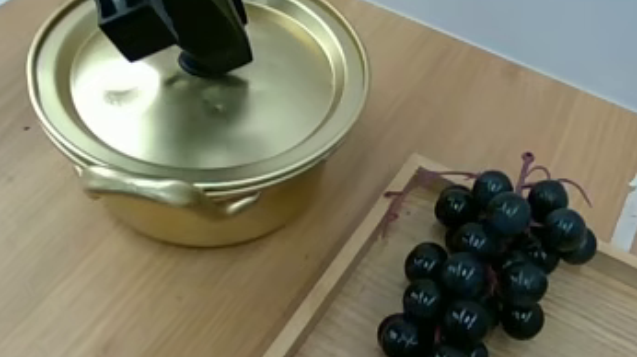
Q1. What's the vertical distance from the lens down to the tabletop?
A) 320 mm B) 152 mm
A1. A)

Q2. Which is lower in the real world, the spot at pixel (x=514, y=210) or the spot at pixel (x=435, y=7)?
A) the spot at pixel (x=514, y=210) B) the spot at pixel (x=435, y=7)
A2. B)

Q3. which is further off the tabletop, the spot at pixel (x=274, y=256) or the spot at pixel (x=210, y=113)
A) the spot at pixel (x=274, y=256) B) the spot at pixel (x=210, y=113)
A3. B)

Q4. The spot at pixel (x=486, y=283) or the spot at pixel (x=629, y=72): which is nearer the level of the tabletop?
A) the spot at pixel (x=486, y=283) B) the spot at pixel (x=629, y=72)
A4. B)

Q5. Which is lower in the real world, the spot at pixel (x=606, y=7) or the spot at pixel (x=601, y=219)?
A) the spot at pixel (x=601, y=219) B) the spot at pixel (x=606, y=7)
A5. A)

